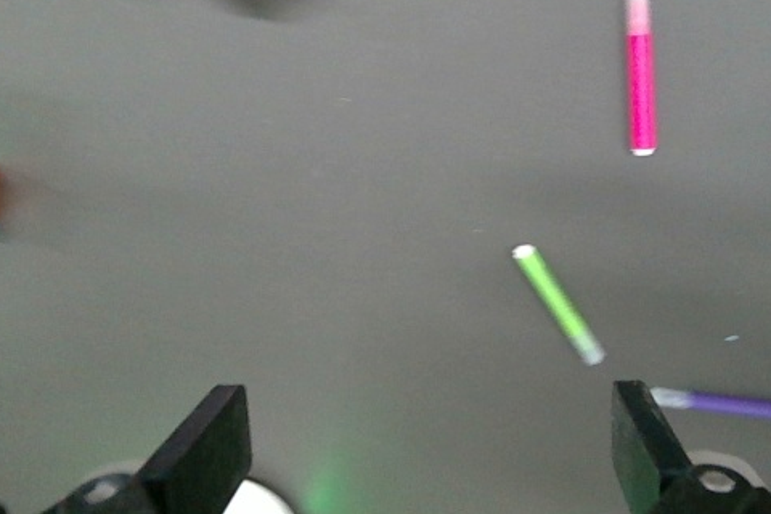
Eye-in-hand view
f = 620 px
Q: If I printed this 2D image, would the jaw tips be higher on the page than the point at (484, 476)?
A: Yes.
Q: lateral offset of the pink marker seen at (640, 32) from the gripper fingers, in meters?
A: Right by 0.140 m.
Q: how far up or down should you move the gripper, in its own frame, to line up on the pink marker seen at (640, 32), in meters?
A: Up by 0.154 m.
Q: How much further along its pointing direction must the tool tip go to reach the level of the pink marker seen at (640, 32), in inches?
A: 13.1 in.
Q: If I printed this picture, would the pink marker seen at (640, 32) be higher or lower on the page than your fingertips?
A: Higher.
